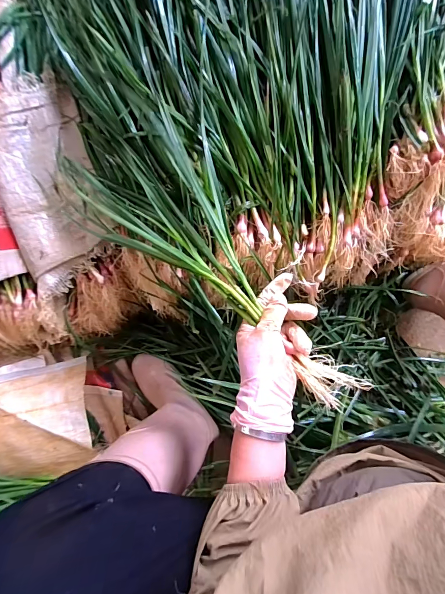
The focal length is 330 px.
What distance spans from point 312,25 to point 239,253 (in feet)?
1.048

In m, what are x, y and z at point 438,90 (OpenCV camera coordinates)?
(0.319, -0.302, 0.483)

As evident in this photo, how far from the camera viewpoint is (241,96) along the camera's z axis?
475 mm

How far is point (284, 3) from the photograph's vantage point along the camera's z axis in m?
0.470

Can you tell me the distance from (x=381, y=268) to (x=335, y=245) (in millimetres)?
155

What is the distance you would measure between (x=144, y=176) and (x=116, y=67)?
155 millimetres

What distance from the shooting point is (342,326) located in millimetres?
663

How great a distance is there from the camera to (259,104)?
0.471m

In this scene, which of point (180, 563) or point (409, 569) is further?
point (180, 563)

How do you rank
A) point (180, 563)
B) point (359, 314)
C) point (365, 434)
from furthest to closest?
point (359, 314)
point (365, 434)
point (180, 563)

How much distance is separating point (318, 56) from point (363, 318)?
0.449 metres

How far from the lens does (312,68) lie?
462 millimetres

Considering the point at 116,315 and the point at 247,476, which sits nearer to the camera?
the point at 247,476

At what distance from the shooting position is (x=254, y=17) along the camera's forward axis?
0.487 meters

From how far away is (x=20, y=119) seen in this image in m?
0.588

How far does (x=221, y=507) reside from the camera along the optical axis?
0.327 m

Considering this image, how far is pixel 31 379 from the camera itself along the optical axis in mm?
727

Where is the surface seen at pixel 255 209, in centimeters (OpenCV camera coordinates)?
(5.0, -12.8, 49.5)

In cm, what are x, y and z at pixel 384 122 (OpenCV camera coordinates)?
(24.3, -26.0, 49.3)

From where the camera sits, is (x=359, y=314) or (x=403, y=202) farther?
(x=359, y=314)

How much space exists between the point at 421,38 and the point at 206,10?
1.018ft

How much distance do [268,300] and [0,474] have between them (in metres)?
0.760

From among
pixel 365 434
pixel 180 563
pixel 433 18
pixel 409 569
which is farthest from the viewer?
pixel 365 434
